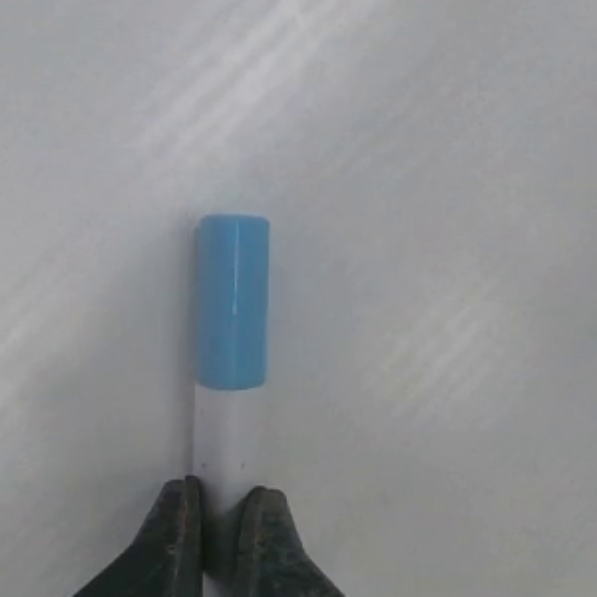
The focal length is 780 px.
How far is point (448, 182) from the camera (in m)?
0.146
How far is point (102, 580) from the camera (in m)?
0.096
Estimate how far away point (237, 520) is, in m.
0.120
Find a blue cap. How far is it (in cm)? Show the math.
Pixel: (229, 241)
Opposite edges: (231, 215), (231, 389)
Span in the image = 389 - 215 = 174 px
Actual span ≈ 3.0 cm
Distance = focal length · actual span / span in the image = 780 · 3.0 / 174 = 13.4 cm
